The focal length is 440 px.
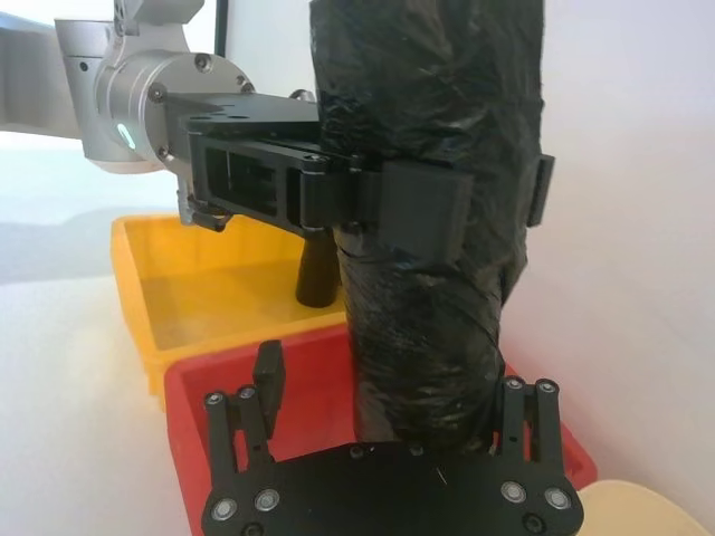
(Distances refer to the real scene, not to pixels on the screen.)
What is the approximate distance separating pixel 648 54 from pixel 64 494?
451 millimetres

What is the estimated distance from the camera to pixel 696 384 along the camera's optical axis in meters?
0.266

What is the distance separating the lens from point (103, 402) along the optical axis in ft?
1.064

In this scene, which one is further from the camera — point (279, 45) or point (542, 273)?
point (279, 45)

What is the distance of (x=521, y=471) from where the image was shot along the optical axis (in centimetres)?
9.3

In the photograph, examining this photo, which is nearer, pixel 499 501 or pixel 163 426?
pixel 499 501

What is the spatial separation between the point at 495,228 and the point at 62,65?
0.267m

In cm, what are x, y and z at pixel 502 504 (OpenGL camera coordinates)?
(2.8, -4.7, -8.6)

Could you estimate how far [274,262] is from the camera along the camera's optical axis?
1.618 feet

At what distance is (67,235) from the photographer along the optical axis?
456 millimetres

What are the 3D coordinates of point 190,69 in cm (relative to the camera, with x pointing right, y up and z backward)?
(-7.4, 8.7, -19.1)

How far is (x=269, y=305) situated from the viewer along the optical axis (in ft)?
1.446

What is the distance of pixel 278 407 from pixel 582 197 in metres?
0.267

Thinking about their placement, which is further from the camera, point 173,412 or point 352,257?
point 173,412

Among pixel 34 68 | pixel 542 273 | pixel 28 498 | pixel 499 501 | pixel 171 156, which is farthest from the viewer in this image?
pixel 542 273

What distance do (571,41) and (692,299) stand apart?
187 millimetres

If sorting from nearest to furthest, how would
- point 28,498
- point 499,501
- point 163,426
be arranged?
point 499,501
point 28,498
point 163,426

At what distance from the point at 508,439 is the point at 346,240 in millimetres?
65

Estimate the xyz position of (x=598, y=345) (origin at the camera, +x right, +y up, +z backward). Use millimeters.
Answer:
(173, -57, -315)

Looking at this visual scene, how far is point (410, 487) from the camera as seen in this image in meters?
0.091

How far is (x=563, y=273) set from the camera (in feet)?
1.082

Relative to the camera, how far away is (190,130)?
5.16 inches

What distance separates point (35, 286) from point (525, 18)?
45.8 cm
